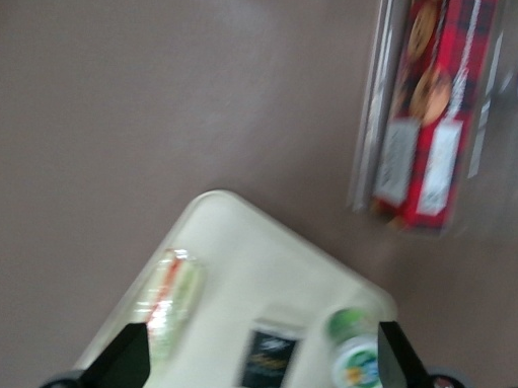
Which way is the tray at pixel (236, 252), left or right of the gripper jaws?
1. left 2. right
1.
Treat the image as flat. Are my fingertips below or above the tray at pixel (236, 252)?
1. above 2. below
2.
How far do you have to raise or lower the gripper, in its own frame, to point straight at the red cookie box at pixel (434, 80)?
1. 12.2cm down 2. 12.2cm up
2.
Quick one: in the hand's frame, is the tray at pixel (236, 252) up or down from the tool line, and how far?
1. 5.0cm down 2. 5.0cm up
1.
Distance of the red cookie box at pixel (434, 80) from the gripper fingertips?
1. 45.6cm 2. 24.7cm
2.
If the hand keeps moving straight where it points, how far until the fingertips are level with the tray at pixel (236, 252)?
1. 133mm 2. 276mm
2.
